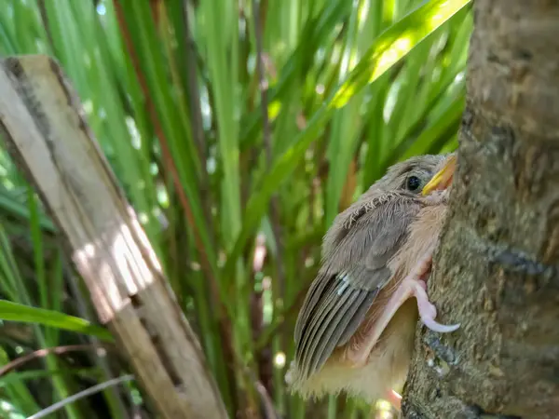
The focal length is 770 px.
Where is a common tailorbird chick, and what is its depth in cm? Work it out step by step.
Position in the image: (374, 286)
Opposite edges: (331, 392), (426, 155)
Apparent span = √((426 - 331)² + (392 - 155)²) = 255 px
True span ≈ 4.9 cm
Distance from the camera = focal length × true span / apparent span = 770 × 4.9 / 255 = 14.8 cm
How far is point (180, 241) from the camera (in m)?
0.211
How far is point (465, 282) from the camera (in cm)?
10.3
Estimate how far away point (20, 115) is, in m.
0.154
